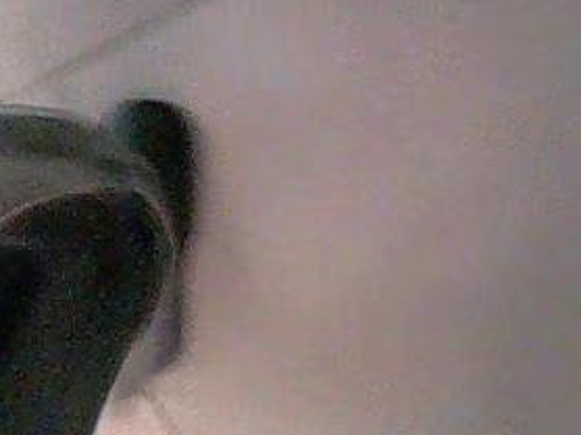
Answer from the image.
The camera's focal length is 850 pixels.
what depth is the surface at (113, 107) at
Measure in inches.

23.8

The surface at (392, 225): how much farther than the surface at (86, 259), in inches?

20.8

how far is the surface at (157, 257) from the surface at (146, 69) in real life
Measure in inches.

20.0

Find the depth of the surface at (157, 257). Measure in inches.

4.3

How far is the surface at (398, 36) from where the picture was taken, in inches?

23.3

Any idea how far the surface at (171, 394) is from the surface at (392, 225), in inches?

8.1

